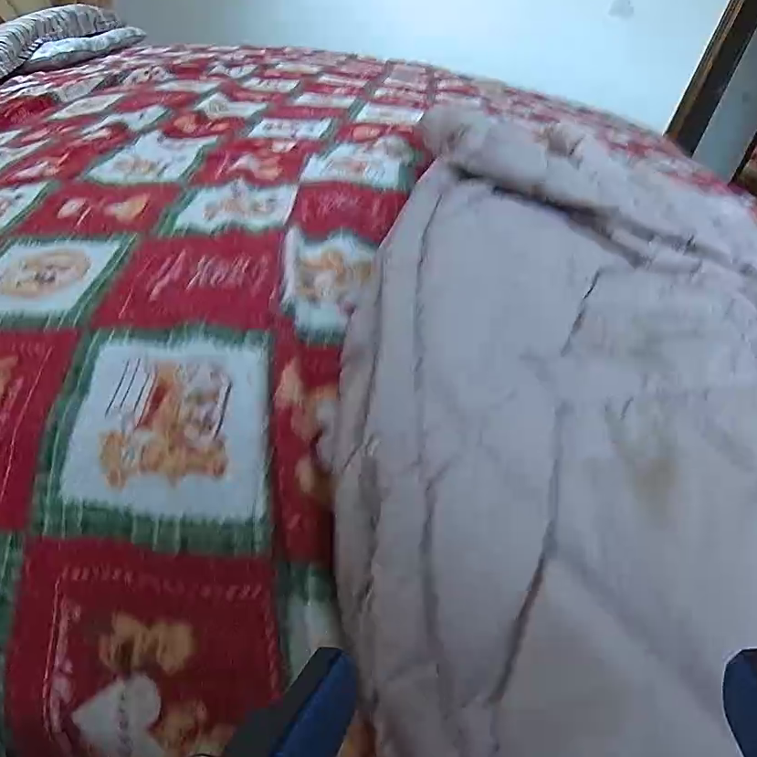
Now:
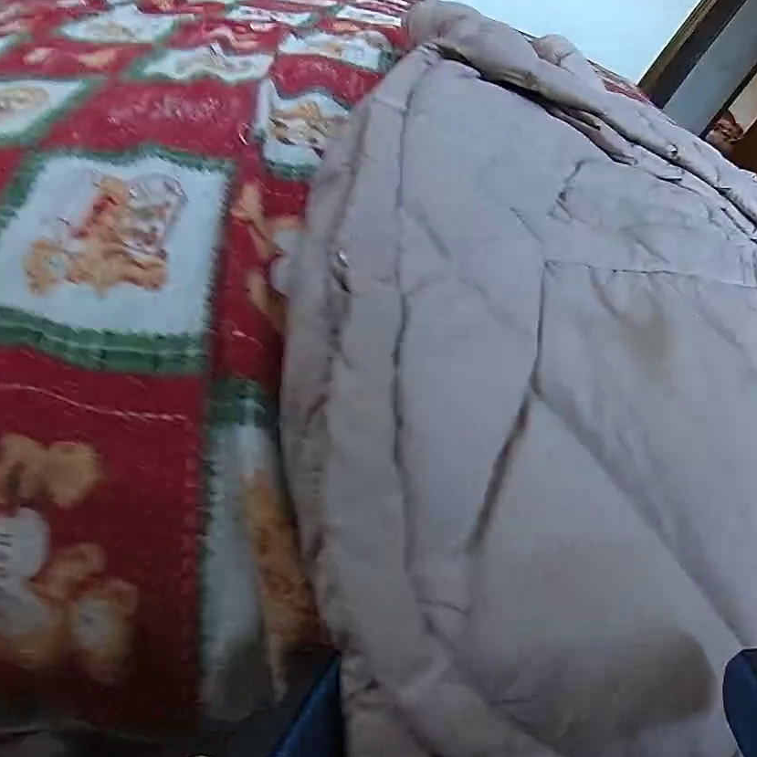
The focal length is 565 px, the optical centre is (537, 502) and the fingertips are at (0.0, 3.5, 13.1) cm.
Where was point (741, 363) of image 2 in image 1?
[748, 482]
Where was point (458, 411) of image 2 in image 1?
[480, 587]
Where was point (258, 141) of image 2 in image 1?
[289, 310]
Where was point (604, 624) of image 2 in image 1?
[609, 750]
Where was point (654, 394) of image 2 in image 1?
[659, 533]
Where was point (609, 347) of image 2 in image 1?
[617, 492]
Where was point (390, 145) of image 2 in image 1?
[407, 309]
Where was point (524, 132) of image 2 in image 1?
[536, 258]
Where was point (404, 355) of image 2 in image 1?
[431, 542]
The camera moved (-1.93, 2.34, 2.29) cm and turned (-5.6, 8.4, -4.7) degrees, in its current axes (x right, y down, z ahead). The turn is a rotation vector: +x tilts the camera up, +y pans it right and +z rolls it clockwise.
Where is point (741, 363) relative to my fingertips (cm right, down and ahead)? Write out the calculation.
Same point in image 1: (748, 482)
Lens distortion: significant, but it mostly cancels in the depth
Without the rotation = (748, 482) rotated by (5.6, -8.4, 4.7) degrees = (662, 442)
Shift in x = 662 - 741 = -79 px
Pixels from centre = 662 - 537 = 125 px
Depth = (focal length * move right - pixels from centre * move ahead) / shift = (565 * (-1.93) - 125 * 2.29) / (-79) = (-1090.45 - 286.25) / (-79) = -1376.7 / (-79) = 17.4 cm
Right of the camera: about 6.8 cm
Down from the camera: about -4.6 cm
Offset = (right, down, depth) - fingertips = (6.8, -4.6, 17.4) - (0.0, 3.5, 13.1) = (6.8, -8.1, 4.3) cm
Between the fingers? no
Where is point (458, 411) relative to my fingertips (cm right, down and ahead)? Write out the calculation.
Same point in image 1: (480, 587)
Lens distortion: small
Without the rotation = (480, 587) rotated by (5.6, -8.4, 4.7) degrees = (391, 524)
Shift in y = 524 - 411 = 113 px
Pixels from centre = 524 - 502 = 22 px
Depth = (focal length * move down - pixels from centre * move ahead) / shift = (565 * 2.34 - 22 * 2.29) / 113 = (1322.1 - 50.38) / 113 = 1271.72 / 113 = 11.3 cm
Right of the camera = (x - centre x) * depth / focal length = (458 - 537) * 11.3 / 565 = -1.6 cm
Down from the camera = (y - centre y) * depth / focal length = (411 - 502) * 11.3 / 565 = -1.8 cm
Offset = (right, down, depth) - fingertips = (-1.6, -1.8, 11.3) - (0.0, 3.5, 13.1) = (-1.6, -5.3, -1.8) cm
Between the fingers? no
